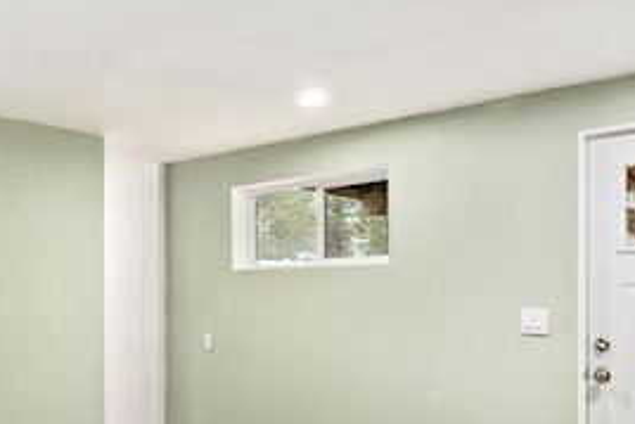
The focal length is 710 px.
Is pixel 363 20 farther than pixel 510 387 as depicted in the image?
No

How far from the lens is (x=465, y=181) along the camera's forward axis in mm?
4247

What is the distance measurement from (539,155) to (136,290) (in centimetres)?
311

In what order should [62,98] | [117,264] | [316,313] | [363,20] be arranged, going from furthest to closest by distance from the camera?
1. [117,264]
2. [316,313]
3. [62,98]
4. [363,20]

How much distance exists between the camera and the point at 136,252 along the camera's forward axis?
564cm

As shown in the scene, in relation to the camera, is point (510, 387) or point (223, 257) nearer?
point (510, 387)

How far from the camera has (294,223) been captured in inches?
199

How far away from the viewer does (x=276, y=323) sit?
192 inches

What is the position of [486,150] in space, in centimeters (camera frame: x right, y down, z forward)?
(85, -31, 420)

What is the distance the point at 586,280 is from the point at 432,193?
3.03 feet

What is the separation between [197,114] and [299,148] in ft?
3.15

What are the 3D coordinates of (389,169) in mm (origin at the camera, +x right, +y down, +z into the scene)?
(388, -237, 4509)

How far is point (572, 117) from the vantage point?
3.98 m

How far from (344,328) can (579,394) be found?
134 cm

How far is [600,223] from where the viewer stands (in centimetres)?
390

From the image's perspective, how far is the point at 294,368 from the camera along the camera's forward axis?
474 cm

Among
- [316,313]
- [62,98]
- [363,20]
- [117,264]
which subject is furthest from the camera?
[117,264]

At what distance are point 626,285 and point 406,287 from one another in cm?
109

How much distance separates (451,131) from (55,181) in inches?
91.2

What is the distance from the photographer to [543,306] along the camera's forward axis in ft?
13.0

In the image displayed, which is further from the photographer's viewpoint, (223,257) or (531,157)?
(223,257)

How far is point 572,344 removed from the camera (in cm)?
386

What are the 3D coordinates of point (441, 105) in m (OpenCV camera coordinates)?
(0.63, -0.56, 4.25)
